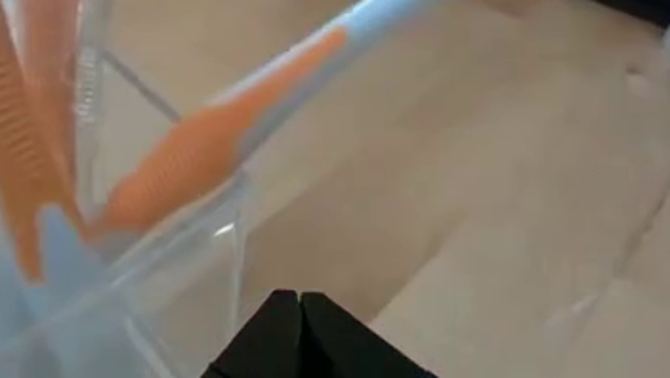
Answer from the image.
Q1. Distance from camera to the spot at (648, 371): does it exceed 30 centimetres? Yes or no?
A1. no

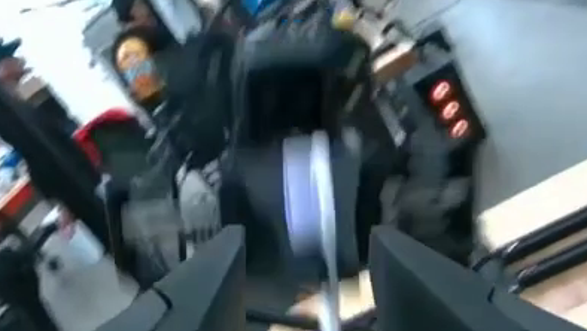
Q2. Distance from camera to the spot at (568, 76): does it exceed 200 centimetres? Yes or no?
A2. yes

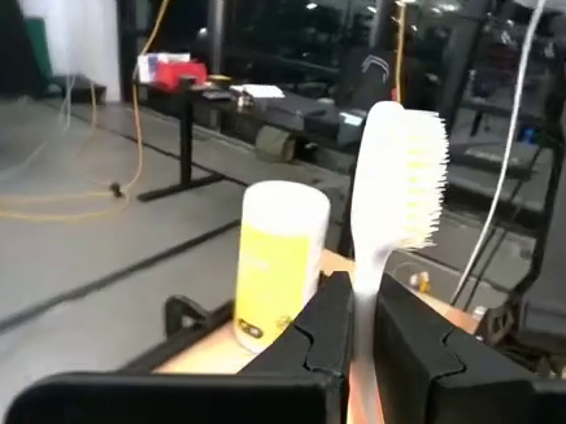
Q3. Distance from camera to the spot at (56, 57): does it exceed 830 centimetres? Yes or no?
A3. no

